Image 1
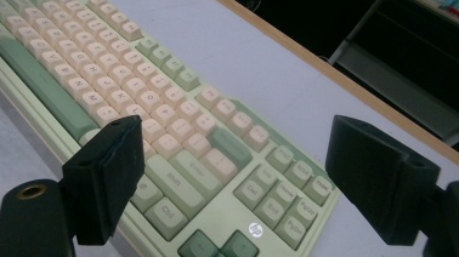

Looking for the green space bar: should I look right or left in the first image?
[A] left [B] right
A
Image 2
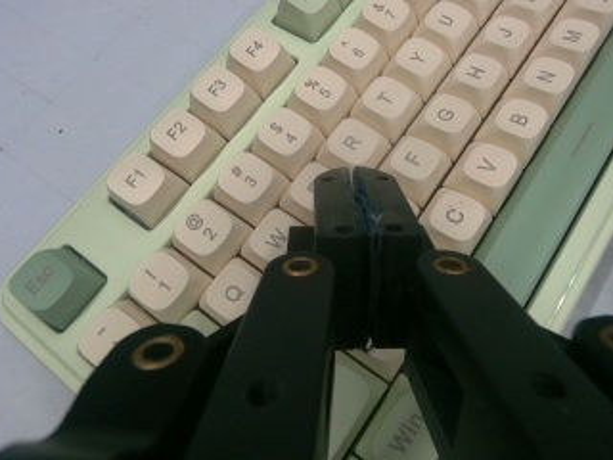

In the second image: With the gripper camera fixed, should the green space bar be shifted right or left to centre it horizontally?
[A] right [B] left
B
